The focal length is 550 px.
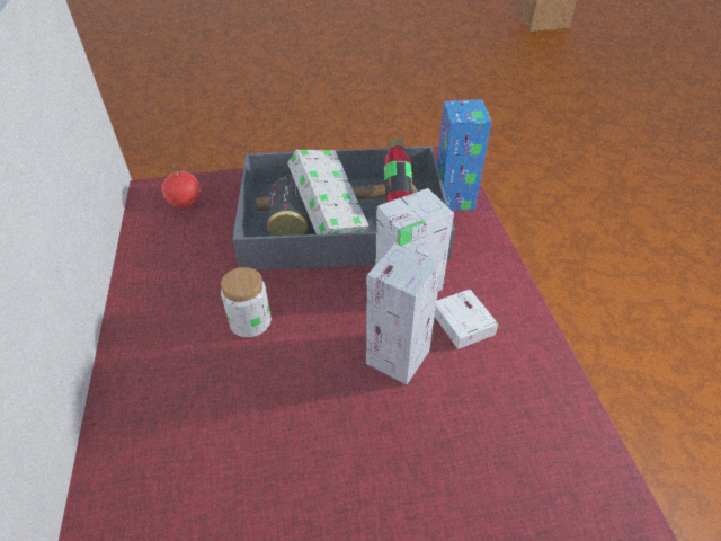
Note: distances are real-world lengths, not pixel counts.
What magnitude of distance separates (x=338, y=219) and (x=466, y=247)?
0.24m

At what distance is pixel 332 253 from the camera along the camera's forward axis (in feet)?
3.15

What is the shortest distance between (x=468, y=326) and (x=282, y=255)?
0.34m

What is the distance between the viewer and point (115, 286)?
3.125ft

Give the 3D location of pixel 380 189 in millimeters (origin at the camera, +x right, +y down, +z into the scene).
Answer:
(38, -156, 1058)

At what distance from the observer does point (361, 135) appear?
2.77 metres

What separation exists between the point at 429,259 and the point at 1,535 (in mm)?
562

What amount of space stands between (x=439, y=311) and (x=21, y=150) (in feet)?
2.07

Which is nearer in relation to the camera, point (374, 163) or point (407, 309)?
point (407, 309)

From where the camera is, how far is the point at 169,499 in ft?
2.27

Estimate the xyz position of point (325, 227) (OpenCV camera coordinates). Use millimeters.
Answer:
(-63, -77, 963)

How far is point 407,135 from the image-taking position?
276.1cm

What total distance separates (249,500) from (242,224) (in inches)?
19.56

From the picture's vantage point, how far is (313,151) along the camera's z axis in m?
1.03

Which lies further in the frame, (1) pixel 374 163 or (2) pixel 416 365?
(1) pixel 374 163

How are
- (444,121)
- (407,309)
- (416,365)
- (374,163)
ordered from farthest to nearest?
(374,163) > (444,121) > (416,365) > (407,309)

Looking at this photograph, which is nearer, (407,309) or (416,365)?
(407,309)

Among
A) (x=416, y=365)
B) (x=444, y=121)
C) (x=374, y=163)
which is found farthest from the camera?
(x=374, y=163)

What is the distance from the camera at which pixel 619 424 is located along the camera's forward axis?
1.65 metres

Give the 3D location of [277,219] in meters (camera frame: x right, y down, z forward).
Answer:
(-0.149, -0.093, 0.983)

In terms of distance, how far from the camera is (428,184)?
45.33 inches

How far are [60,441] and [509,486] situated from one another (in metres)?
0.58

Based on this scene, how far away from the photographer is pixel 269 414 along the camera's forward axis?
77.8 cm
